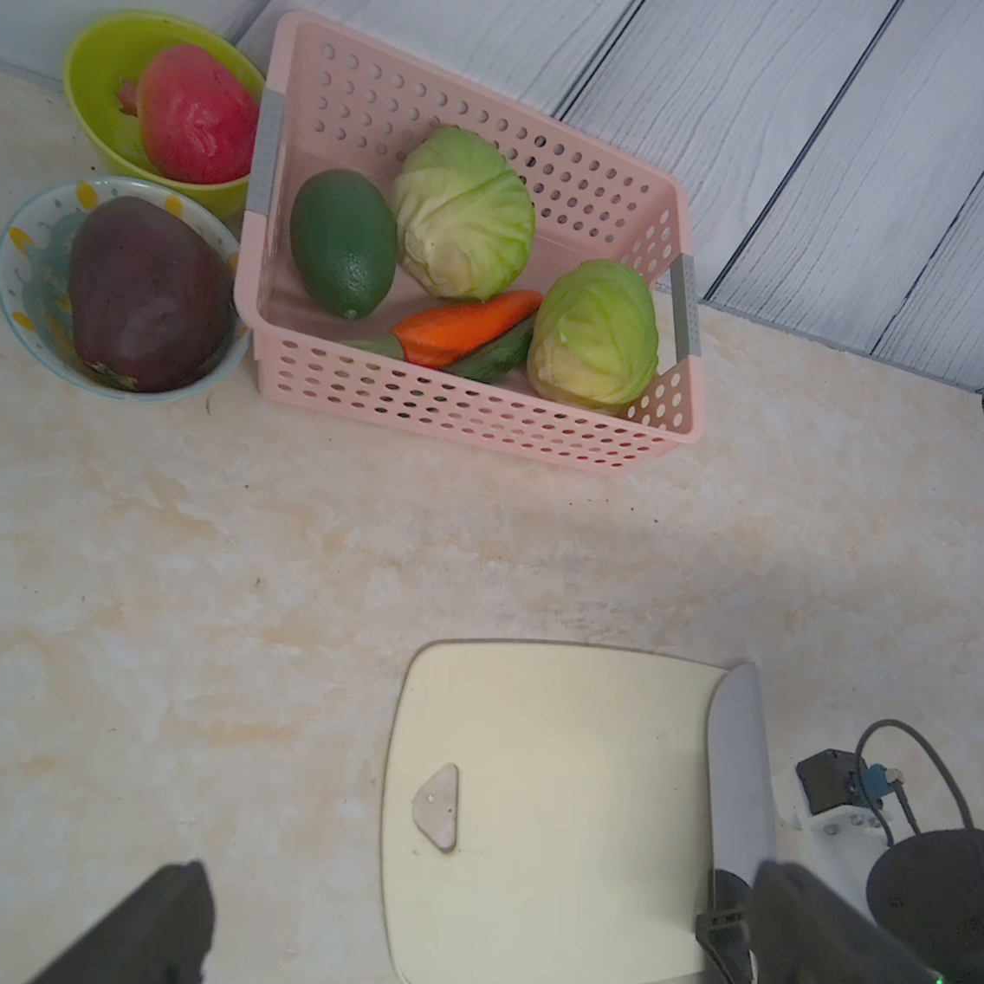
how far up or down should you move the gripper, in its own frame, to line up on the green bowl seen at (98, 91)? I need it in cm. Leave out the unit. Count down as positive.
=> -15.2
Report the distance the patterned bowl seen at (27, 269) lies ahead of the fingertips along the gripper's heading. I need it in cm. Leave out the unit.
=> 25.7
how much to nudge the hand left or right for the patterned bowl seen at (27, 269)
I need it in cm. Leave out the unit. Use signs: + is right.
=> -21.6
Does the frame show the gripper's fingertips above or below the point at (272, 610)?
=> below
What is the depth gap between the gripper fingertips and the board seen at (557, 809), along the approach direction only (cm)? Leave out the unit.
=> 19.5
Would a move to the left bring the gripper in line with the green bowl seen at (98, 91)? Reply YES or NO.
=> YES
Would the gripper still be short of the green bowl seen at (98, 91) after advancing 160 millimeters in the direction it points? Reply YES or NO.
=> YES
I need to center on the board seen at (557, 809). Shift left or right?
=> right
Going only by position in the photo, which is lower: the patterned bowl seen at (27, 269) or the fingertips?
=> the fingertips
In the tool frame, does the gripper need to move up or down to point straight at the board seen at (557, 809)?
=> down
